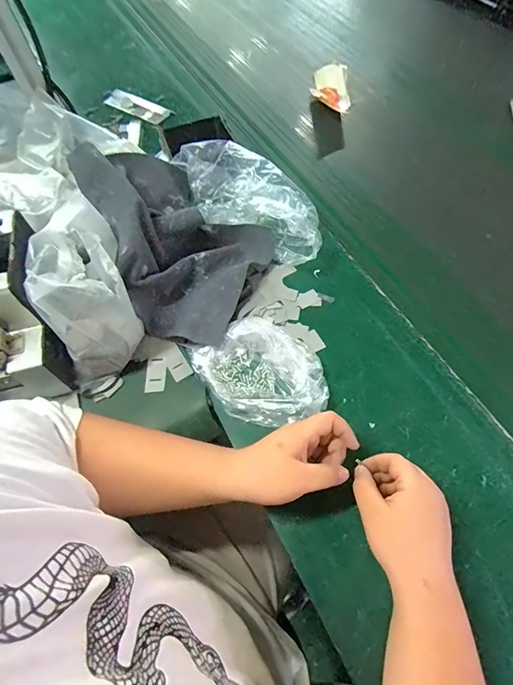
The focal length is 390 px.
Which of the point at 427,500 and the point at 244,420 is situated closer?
the point at 427,500

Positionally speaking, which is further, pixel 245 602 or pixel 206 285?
pixel 206 285

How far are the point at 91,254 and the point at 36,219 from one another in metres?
0.099

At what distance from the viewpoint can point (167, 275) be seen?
0.546m

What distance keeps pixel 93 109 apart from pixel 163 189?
16.67 inches

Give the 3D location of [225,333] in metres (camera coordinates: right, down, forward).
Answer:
(-0.040, -0.011, 0.511)

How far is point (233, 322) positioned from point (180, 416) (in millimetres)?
138

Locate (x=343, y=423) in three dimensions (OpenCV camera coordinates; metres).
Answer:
(0.090, 0.084, 0.398)

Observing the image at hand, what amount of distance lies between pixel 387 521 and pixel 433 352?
0.246 meters

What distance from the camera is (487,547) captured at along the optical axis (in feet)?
1.273

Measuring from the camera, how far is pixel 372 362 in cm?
50.6

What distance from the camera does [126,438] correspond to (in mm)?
398

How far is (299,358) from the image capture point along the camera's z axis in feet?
1.585

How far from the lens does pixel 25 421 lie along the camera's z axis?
0.325m

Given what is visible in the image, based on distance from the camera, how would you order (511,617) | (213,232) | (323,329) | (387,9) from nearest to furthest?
(511,617) → (323,329) → (213,232) → (387,9)

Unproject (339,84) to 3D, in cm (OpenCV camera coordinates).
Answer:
(17.7, -54.6, 84.3)

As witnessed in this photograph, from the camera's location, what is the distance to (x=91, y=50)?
922 mm

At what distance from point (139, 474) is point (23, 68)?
1.988 feet

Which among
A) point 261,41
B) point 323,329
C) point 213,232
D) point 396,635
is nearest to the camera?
point 396,635

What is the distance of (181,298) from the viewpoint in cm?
57.5

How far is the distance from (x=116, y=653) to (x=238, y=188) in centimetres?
59.7

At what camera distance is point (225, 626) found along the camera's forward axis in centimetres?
32.5

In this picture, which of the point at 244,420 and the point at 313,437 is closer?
the point at 313,437
